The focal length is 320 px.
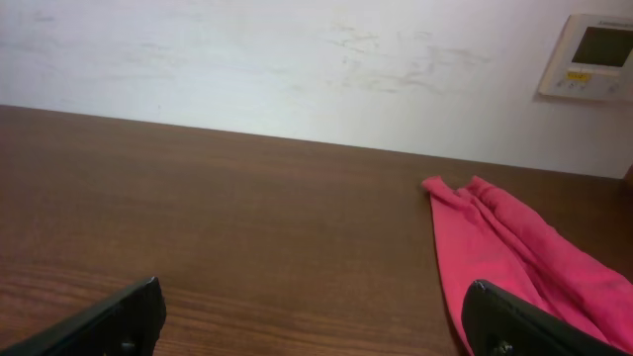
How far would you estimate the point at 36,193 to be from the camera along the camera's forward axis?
15.91 inches

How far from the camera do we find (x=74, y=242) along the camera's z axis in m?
0.337

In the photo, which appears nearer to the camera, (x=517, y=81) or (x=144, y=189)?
(x=144, y=189)

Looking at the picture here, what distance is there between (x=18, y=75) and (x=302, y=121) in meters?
0.559

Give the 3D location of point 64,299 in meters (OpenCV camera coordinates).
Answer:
(-0.217, 0.107, 0.277)

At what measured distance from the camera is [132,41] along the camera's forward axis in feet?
1.864

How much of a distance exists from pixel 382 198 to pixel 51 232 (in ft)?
1.332

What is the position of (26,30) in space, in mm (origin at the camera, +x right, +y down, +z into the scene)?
(-519, -265, 575)

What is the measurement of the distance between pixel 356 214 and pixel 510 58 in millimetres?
379

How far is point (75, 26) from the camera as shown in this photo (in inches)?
22.20

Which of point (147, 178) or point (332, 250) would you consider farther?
point (147, 178)

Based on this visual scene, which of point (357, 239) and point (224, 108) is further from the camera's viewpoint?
point (224, 108)

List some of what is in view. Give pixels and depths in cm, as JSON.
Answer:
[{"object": "red shirt", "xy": [515, 252], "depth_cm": 37.4}, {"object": "wall panel", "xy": [590, 57], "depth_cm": 50.6}]

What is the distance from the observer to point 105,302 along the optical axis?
74 millimetres

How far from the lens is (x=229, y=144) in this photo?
579 millimetres

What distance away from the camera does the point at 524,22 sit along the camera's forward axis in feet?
1.644

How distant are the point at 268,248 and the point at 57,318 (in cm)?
19.0

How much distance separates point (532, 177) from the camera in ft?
1.910
